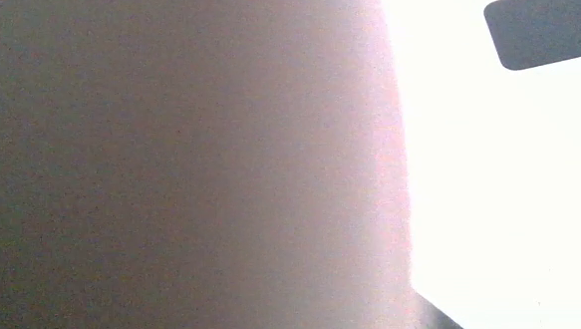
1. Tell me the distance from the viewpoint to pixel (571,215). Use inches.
11.0 in
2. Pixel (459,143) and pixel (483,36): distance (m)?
0.094 m
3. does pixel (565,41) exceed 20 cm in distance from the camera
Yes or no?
yes
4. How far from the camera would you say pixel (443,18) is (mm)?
364 mm
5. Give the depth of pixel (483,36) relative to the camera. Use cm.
34.6 cm
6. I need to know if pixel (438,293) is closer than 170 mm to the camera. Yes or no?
no
